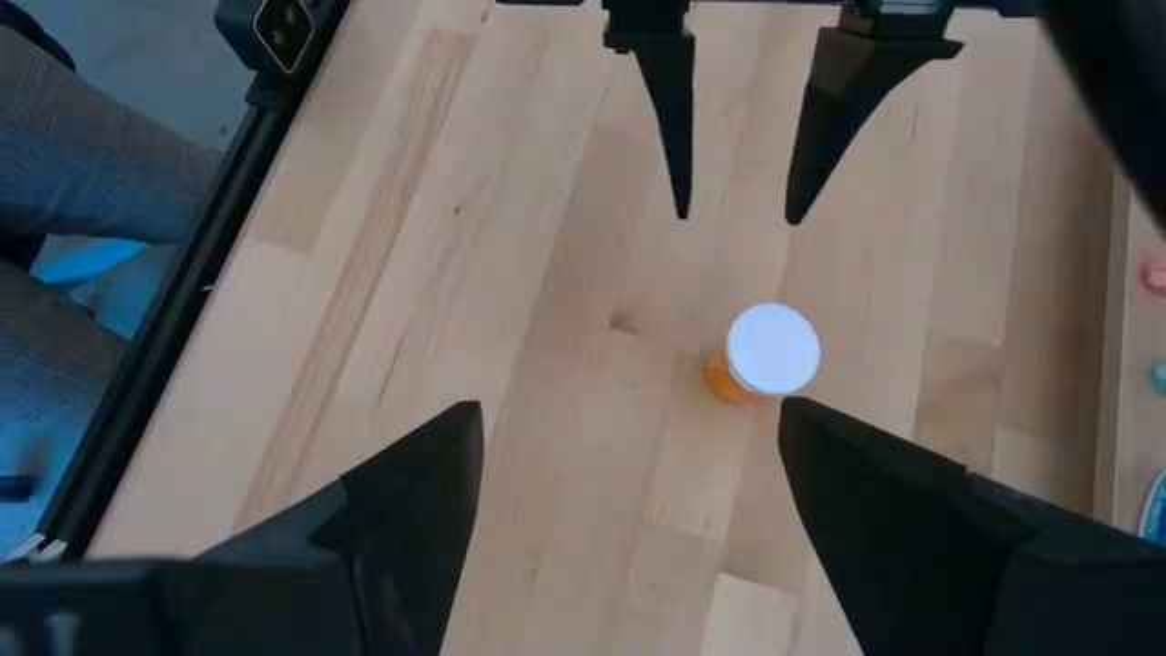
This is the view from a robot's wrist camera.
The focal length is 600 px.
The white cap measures forty-five millimetres across.
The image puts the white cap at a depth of two hundred eighty-eight millimetres.
